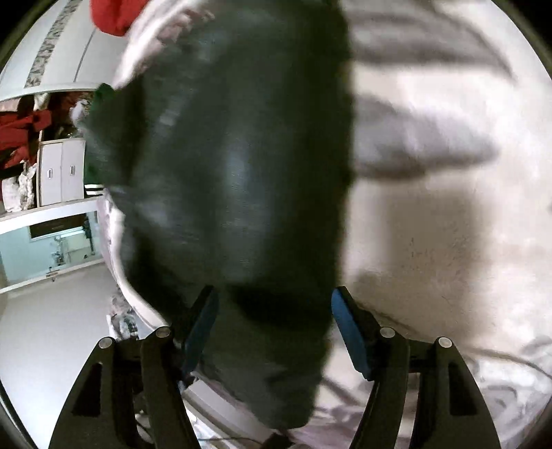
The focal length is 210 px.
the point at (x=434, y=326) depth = 9.4 centimeters
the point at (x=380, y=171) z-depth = 10.0 centimeters
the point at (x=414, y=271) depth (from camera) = 9.9 centimeters
